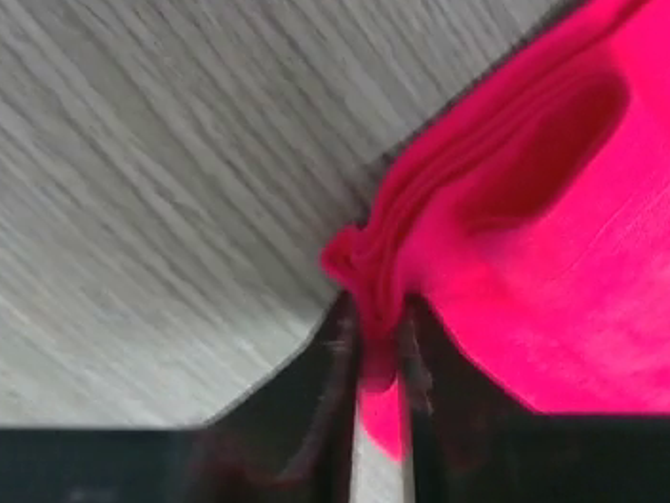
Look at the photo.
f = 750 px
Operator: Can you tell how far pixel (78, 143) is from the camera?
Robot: About 129 mm from the camera.
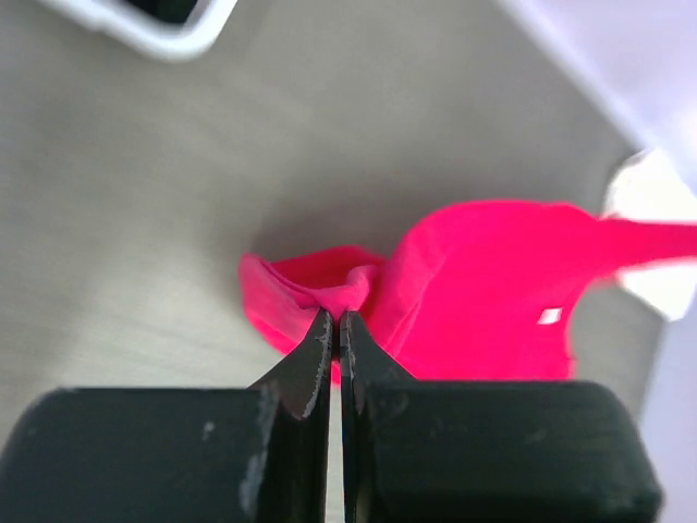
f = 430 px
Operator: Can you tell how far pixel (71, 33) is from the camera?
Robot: About 334 mm from the camera.
